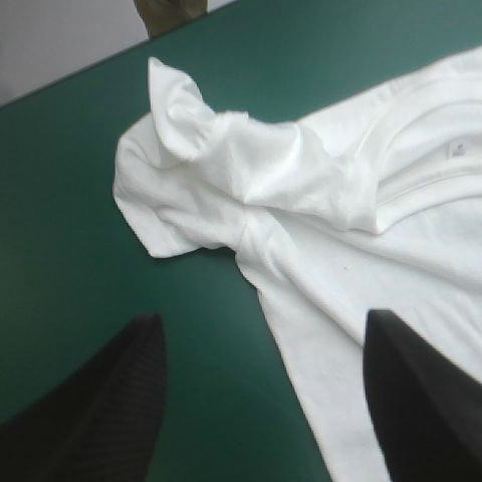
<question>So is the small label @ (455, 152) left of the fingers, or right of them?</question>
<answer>right</answer>
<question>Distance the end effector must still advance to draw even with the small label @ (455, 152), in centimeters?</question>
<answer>25.9 cm</answer>
